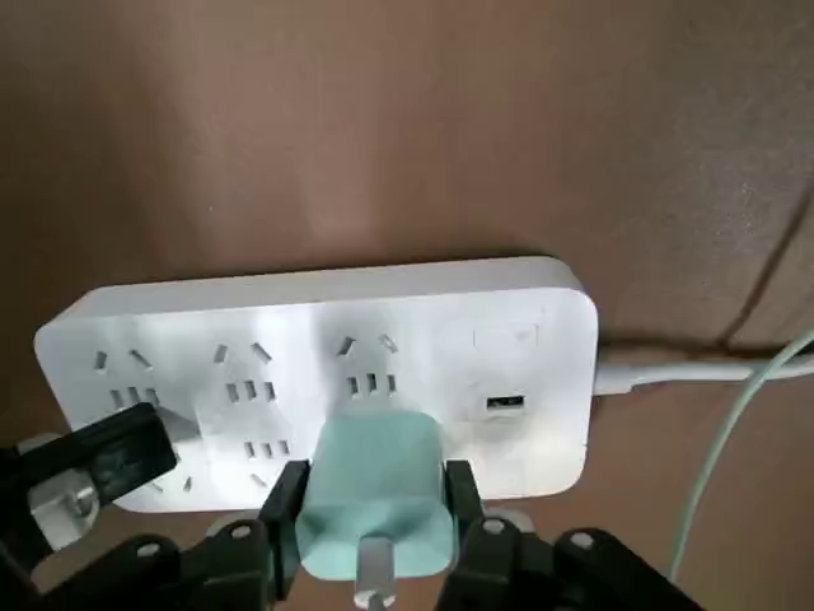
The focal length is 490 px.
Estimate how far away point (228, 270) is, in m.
0.175
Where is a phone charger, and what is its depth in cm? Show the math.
Position in the image: (375, 502)
Endpoints: (305, 491), (444, 491)
Apparent size = 444 − 305 = 139 px
Physical size ≈ 3.7 cm
Distance = focal length × physical size ÷ apparent size = 490 × 3.7 ÷ 139 = 13.0 cm
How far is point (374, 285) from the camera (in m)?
0.158
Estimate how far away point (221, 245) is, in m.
0.171
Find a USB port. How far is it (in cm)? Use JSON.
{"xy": [506, 402], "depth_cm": 16.6}
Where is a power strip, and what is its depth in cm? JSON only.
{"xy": [534, 336], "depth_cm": 15.5}
